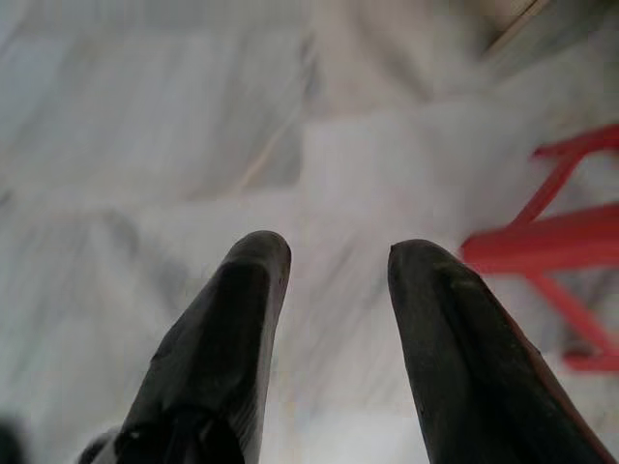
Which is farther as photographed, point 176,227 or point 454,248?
point 454,248

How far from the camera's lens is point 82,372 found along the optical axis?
0.594 meters

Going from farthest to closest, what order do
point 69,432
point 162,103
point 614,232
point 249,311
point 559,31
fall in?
point 559,31 > point 162,103 > point 69,432 > point 614,232 > point 249,311

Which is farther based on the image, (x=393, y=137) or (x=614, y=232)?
(x=393, y=137)

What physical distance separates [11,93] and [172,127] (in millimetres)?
334

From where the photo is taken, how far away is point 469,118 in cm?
83.2

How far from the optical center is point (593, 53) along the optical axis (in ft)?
2.995

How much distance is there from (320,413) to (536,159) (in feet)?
2.257

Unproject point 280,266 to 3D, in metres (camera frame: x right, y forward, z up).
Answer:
(-0.006, 0.087, -0.008)

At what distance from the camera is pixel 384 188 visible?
2.521 feet

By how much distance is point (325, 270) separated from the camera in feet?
2.268

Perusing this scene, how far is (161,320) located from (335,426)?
33.7 centimetres

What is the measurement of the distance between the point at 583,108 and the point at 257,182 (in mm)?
765

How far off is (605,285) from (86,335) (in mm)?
1009

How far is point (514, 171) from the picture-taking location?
832mm

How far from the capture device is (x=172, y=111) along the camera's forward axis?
0.758 m

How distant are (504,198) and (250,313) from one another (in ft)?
2.863

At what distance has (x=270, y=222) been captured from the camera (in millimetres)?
688

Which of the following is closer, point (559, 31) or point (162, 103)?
point (162, 103)

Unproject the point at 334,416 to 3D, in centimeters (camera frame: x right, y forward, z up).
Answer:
(4.3, 65.0, -31.3)

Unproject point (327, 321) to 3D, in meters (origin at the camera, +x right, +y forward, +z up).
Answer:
(0.032, 0.675, -0.160)

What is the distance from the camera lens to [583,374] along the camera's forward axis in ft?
2.529

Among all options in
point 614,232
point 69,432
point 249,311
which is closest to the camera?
point 249,311
